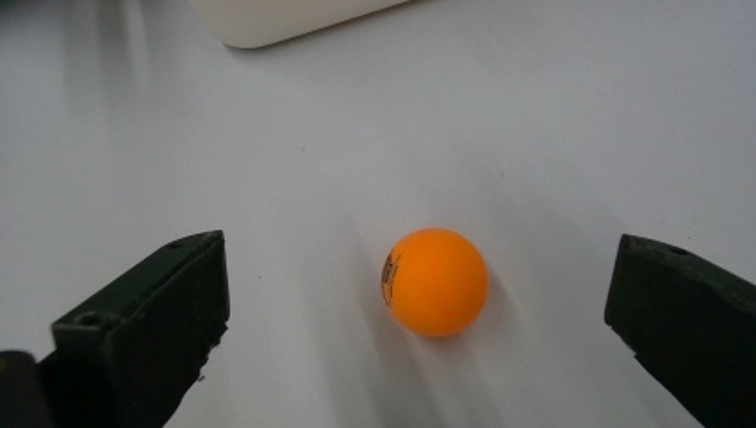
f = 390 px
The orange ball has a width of 3.7 centimetres.
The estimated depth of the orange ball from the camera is 13.0 centimetres.
